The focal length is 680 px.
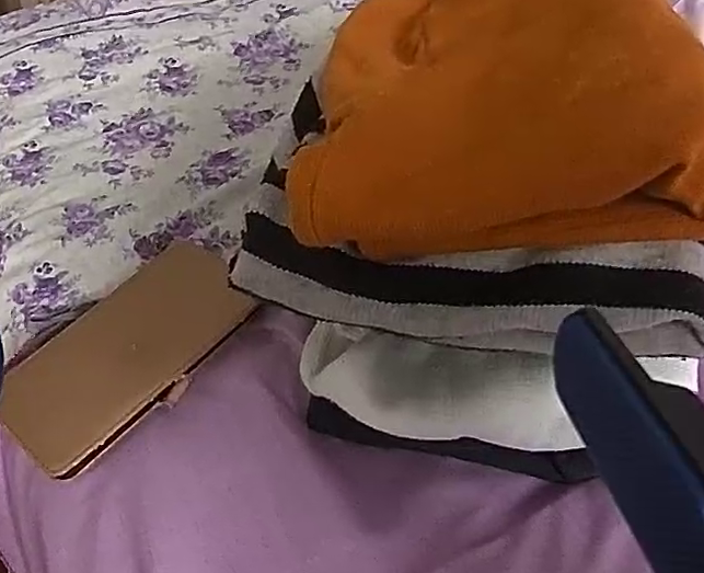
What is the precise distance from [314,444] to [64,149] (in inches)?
13.04

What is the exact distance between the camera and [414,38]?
287 millimetres

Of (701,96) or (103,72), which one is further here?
(103,72)

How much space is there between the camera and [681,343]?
21.6 cm

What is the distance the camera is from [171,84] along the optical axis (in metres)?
0.57

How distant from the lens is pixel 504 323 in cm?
23.0

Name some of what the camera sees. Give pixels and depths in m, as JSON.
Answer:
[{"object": "white garment", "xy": [428, 381], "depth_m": 0.272}, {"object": "flat tan case", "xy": [127, 365], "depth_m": 0.361}, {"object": "black-and-grey striped knit", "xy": [483, 288], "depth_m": 0.231}, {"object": "orange sweater", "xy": [516, 113], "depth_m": 0.201}]

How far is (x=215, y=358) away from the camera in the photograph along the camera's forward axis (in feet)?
1.25

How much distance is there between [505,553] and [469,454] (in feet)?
0.17

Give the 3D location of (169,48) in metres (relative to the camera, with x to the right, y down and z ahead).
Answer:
(-0.181, -0.232, 0.616)

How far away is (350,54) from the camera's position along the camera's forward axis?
0.942ft

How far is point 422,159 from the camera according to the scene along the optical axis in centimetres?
20.4

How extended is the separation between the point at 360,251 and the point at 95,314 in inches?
8.21

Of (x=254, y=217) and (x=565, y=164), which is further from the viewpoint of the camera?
(x=254, y=217)

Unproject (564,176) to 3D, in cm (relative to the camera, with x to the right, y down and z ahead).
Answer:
(6.3, -3.0, 19.1)

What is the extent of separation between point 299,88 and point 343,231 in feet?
1.31

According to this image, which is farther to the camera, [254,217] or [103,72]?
[103,72]

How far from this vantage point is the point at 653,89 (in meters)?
0.19
